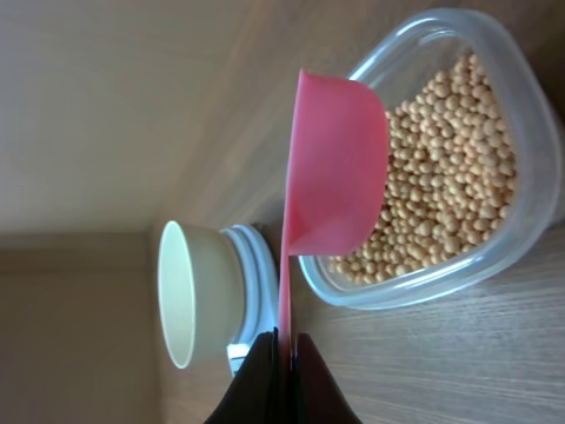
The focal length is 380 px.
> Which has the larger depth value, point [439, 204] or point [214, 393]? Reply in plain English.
Probably point [214, 393].
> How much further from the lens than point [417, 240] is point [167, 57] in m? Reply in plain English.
0.359 m behind.
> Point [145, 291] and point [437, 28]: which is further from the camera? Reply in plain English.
Point [145, 291] is farther.
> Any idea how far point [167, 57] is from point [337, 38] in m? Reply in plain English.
I'd say 0.314 m.
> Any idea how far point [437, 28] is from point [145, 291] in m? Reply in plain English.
1.157 m
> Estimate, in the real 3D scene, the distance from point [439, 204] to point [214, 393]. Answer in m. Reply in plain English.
They're about 0.587 m apart.
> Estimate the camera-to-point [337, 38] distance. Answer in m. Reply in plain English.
Maybe 0.335 m.
